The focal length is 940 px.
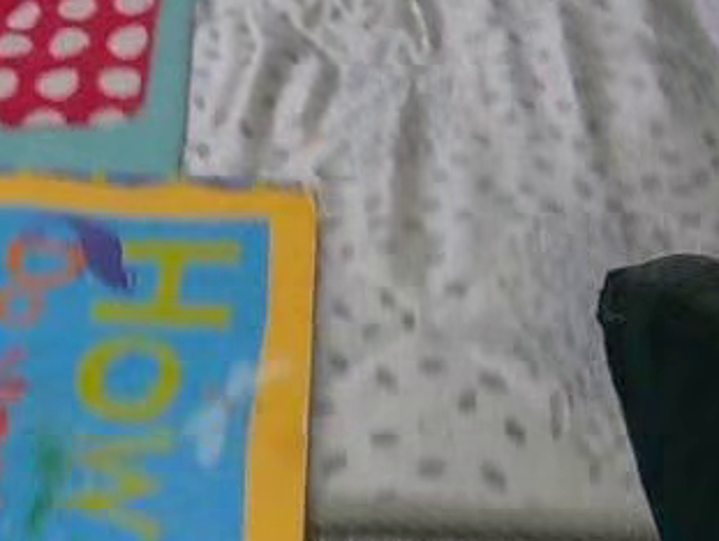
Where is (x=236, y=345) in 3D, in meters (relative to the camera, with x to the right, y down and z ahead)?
(-0.039, 0.023, 0.293)

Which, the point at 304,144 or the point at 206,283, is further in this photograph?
the point at 304,144

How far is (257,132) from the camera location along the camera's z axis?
1.265 feet

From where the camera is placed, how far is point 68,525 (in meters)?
0.25

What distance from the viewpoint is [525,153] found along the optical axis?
15.05 inches

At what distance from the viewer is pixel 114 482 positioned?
0.844 feet

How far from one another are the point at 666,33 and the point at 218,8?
0.20 metres

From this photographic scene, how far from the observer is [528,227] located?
354mm

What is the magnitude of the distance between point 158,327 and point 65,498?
0.211 ft

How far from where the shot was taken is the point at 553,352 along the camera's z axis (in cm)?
31.6

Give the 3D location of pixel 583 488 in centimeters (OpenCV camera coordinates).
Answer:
(6.3, 6.2, 28.4)

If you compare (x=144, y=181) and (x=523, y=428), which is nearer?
(x=523, y=428)

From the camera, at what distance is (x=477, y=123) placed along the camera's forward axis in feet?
1.29

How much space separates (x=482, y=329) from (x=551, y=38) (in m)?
0.17

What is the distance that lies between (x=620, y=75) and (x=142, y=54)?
0.679ft

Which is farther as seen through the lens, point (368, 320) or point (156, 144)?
point (156, 144)

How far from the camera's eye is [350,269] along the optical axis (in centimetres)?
33.6

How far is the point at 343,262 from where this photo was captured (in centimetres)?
33.8

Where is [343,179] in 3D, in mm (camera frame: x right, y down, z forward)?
(-7, -36, 368)

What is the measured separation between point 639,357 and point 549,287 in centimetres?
23.5

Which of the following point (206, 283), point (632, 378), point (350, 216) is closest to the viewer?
point (632, 378)

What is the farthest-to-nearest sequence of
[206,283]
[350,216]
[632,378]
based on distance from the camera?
[350,216]
[206,283]
[632,378]

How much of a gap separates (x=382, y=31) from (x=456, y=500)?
238 mm
